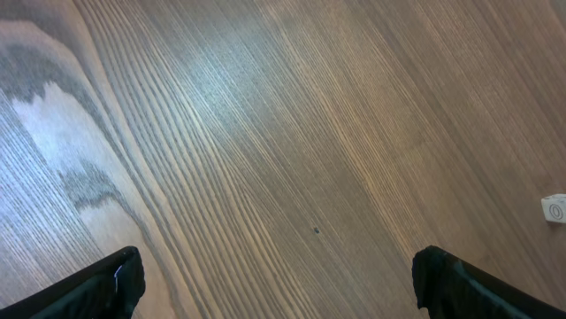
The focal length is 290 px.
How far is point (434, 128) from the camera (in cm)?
35.7
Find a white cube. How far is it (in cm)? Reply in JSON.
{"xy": [553, 202], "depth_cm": 36.4}
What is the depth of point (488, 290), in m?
0.07
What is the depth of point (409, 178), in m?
0.35
